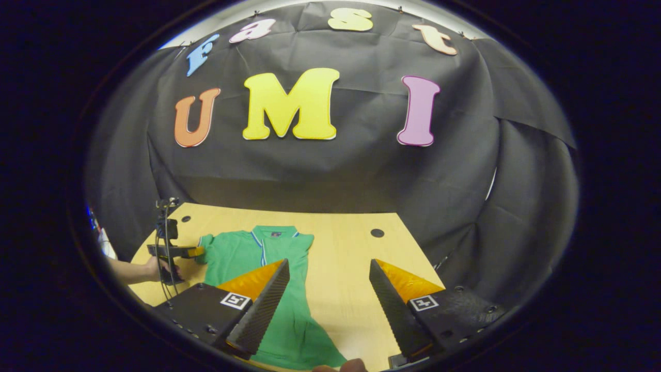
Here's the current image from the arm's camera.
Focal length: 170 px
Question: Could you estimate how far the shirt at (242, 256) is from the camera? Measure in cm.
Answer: about 40.3cm

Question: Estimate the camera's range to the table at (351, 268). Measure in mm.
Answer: about 424mm

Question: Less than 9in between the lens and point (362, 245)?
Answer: nope

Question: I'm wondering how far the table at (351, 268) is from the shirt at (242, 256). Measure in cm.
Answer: about 32.1cm

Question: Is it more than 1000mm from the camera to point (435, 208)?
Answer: nope

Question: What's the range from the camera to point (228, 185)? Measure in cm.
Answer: about 60.9cm

